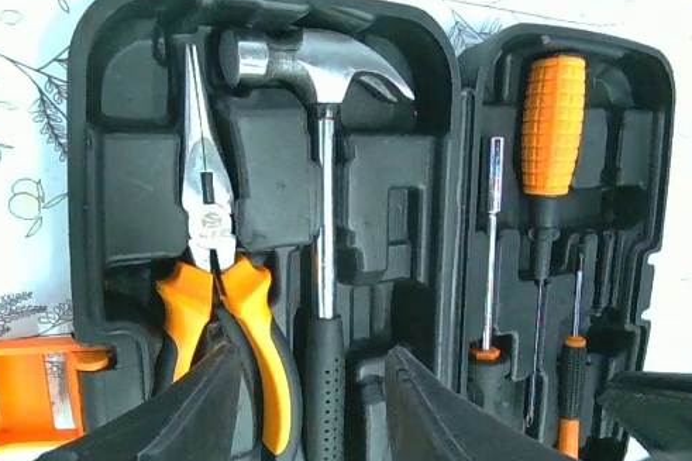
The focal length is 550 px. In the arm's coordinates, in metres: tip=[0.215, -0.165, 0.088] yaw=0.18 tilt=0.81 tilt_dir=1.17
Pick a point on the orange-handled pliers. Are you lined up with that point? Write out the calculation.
Orange-handled pliers: at (186, 293)
Where the gripper would land if it went straight down: (240, 313)
Offset right in the image ≈ -0.019 m
Offset up in the image ≈ 0.008 m
Image right, in the arm's axes = (cos(yaw), sin(yaw)) = (cos(0.18), sin(0.18)) = (0.984, 0.179)
Image up, in the arm's axes = (-sin(yaw), cos(yaw)) = (-0.179, 0.984)
Move = offset right × image right + offset up × image up = -0.019 × (0.984, 0.179) + 0.008 × (-0.179, 0.984) = (-0.020, 0.004) m
Goal = tip + move = (0.215, -0.165) + (-0.020, 0.004) = (0.195, -0.161) m
Length of the move = √((-0.020)² + 0.004²) = 0.02040 m
Lined up (within 0.02 m)? 0.02040 ≥ 0.02, so no
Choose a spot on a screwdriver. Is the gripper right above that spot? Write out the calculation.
Screwdriver: at (555, 86)
Where the gripper would land if it went straight down: (240, 313)
Offset right in the image ≈ 0.151 m
Offset up in the image ≈ 0.084 m
Image right, in the arm's axes = (cos(yaw), sin(yaw)) = (cos(0.18), sin(0.18)) = (0.984, 0.179)
Image up, in the arm's axes = (-sin(yaw), cos(yaw)) = (-0.179, 0.984)
Move = offset right × image right + offset up × image up = 0.151 × (0.984, 0.179) + 0.084 × (-0.179, 0.984) = (0.134, 0.110) m
Goal = tip + move = (0.215, -0.165) + (0.134, 0.110) = (0.349, -0.055) m
Length of the move = √(0.134² + 0.110²) = 0.173 m
Lined up (within 0.02 m)? 0.173 ≥ 0.02, so no
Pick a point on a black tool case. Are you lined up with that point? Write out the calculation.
Black tool case: at (409, 157)
Where the gripper would land if it went straight down: (240, 313)
Offset right in the image ≈ 0.071 m
Offset up in the image ≈ 0.053 m
Image right, in the arm's axes = (cos(yaw), sin(yaw)) = (cos(0.18), sin(0.18)) = (0.984, 0.179)
Image up, in the arm's axes = (-sin(yaw), cos(yaw)) = (-0.179, 0.984)
Move = offset right × image right + offset up × image up = 0.071 × (0.984, 0.179) + 0.053 × (-0.179, 0.984) = (0.060, 0.065) m
Goal = tip + move = (0.215, -0.165) + (0.060, 0.065) = (0.275, -0.100) m
Length of the move = √(0.060² + 0.065²) = 0.088 m
Lined up (within 0.02 m)? 0.088 ≥ 0.02, so no
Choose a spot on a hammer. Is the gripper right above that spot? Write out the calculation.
Hammer: at (317, 62)
Where the gripper would land if it went straight down: (240, 313)
Offset right in the image ≈ 0.031 m
Offset up in the image ≈ 0.085 m
Image right, in the arm's axes = (cos(yaw), sin(yaw)) = (cos(0.18), sin(0.18)) = (0.984, 0.179)
Image up, in the arm's axes = (-sin(yaw), cos(yaw)) = (-0.179, 0.984)
Move = offset right × image right + offset up × image up = 0.031 × (0.984, 0.179) + 0.085 × (-0.179, 0.984) = (0.015, 0.089) m
Goal = tip + move = (0.215, -0.165) + (0.015, 0.089) = (0.230, -0.076) m
Length of the move = √(0.015² + 0.089²) = 0.090 m
Lined up (within 0.02 m)? 0.090 ≥ 0.02, so no
